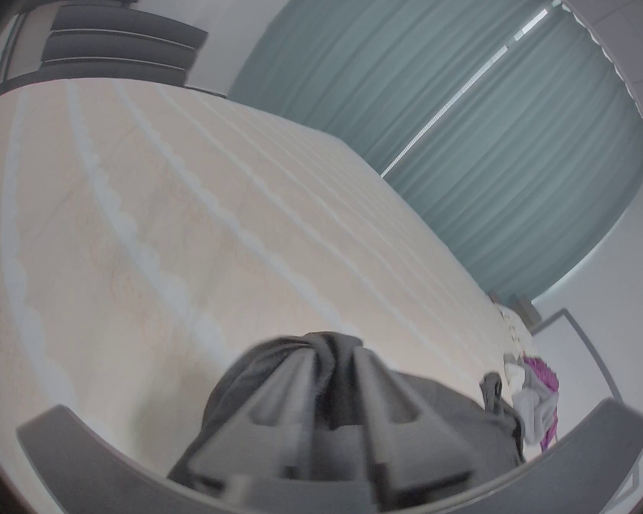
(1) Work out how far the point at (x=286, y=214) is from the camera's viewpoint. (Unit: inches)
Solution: 8.3 inches
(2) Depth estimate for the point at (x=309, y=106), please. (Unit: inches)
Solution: 50.9 inches
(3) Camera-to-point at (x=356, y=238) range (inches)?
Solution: 11.3 inches
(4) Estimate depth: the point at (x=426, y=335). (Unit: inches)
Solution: 9.2 inches
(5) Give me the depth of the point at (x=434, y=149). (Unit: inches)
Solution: 43.2 inches
